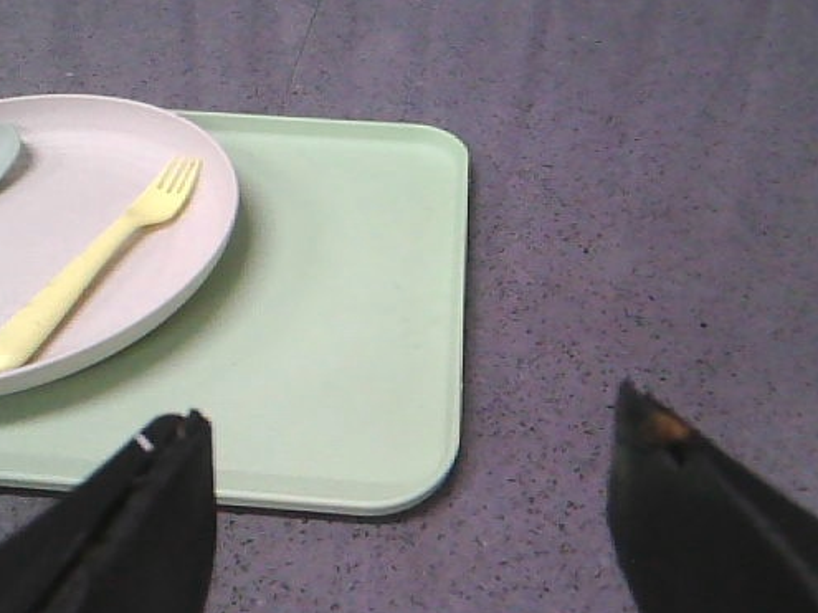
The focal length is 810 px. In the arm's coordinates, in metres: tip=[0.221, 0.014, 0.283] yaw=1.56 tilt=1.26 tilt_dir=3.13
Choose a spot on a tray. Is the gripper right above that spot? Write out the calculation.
Tray: at (318, 344)
Spot straight below the gripper: below the picture
Offset right in the picture ~ -0.042 m
Offset up in the picture ~ 0.191 m
Picture right, in the arm's axes = (cos(yaw), sin(yaw)) = (cos(1.56), sin(1.56)) = (0.011, 1.000)
Picture up, in the arm's axes = (-sin(yaw), cos(yaw)) = (-1.000, 0.011)
Move = offset right * picture right + offset up * picture up = -0.042 * (0.011, 1.000) + 0.191 * (-1.000, 0.011) = (-0.191, -0.040) m
Target = tip + move = (0.221, 0.014) + (-0.191, -0.040) = (0.030, -0.026) m
Length of the move = sqrt((-0.191)**2 + (-0.040)**2) = 0.195 m
Lined up (within 0.02 m)? 0.195 >= 0.02, so no
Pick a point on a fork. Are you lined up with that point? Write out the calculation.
Fork: at (27, 329)
Spot straight below the gripper: below the picture
Offset right in the picture ~ -0.168 m
Offset up in the picture ~ 0.188 m
Picture right, in the arm's axes = (cos(yaw), sin(yaw)) = (cos(1.56), sin(1.56)) = (0.011, 1.000)
Picture up, in the arm's axes = (-sin(yaw), cos(yaw)) = (-1.000, 0.011)
Move = offset right * picture right + offset up * picture up = -0.168 * (0.011, 1.000) + 0.188 * (-1.000, 0.011) = (-0.190, -0.166) m
Target = tip + move = (0.221, 0.014) + (-0.190, -0.166) = (0.031, -0.152) m
Length of the move = sqrt((-0.190)**2 + (-0.166)**2) = 0.252 m
Lined up (within 0.02 m)? 0.252 >= 0.02, so no
